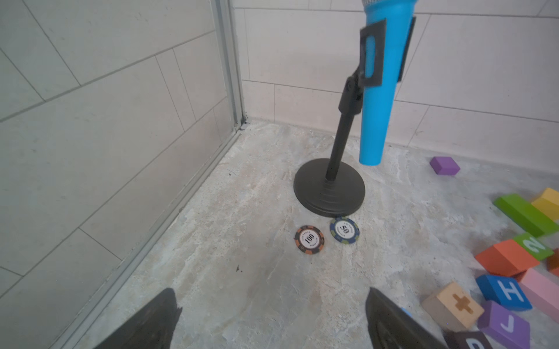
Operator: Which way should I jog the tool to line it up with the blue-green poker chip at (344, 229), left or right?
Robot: Right
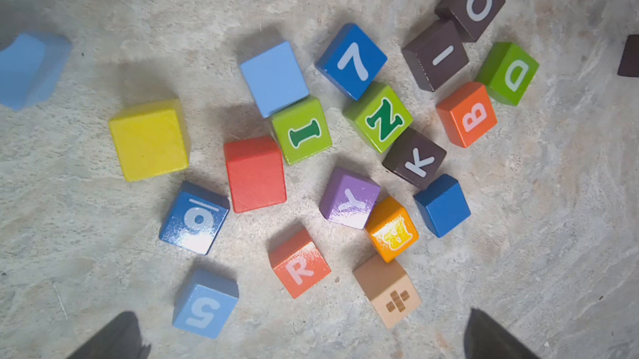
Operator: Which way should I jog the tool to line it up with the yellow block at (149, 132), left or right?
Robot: Left
